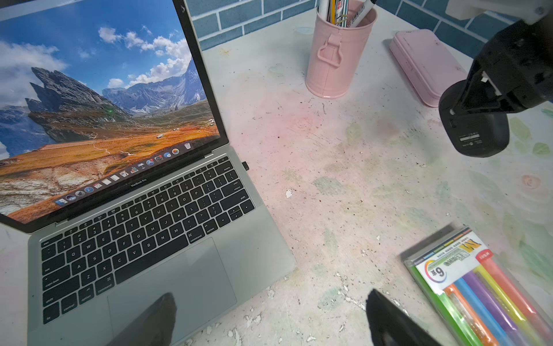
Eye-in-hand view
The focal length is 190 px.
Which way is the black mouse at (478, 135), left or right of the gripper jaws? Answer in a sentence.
With the gripper as reference, the black mouse at (478, 135) sits to the right.
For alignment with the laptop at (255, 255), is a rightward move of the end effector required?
Nope
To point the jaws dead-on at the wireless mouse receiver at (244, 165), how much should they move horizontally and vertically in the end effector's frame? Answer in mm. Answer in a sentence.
The sideways and vertical offset from the gripper's axis to the wireless mouse receiver at (244, 165) is 42 millimetres to the left and 28 millimetres down.
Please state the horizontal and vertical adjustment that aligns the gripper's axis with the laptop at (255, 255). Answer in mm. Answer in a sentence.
The in-plane displacement from the gripper axis to the laptop at (255, 255) amounts to 20 millimetres to the left and 101 millimetres down.
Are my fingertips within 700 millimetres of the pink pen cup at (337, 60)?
Yep
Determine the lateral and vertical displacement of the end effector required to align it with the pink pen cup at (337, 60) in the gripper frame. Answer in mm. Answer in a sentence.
To center the pink pen cup at (337, 60) on the tool axis, the gripper moves 111 millimetres to the right and 115 millimetres up.
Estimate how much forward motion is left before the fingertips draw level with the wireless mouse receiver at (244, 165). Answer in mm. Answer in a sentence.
Along where the gripper points, the separation between its tips and the wireless mouse receiver at (244, 165) is 231 millimetres.
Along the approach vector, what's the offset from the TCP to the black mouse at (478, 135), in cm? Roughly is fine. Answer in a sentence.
The approach depth from the fingertips to the black mouse at (478, 135) is about 16 centimetres.
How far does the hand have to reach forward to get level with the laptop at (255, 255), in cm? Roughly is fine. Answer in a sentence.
The forward offset of the laptop at (255, 255) from the gripper's fingertips along the gripper's axis is 12 centimetres.
